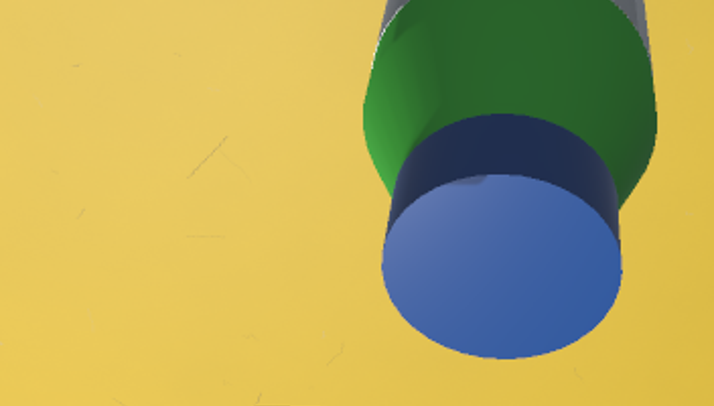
- Answer this for the image: the bottle near (512,90) closer to the camera than point (13,47)?
A. No
B. Yes
- B
- How far does the camera sit from point (280,43)?
A. 124 centimeters
B. 26 centimeters
C. 57 centimeters
D. 271 centimeters
- B
- Give an estimate of the distance between the bottle near (512,90) and point (280,43).
A. 6 centimeters
B. 11 centimeters
- B
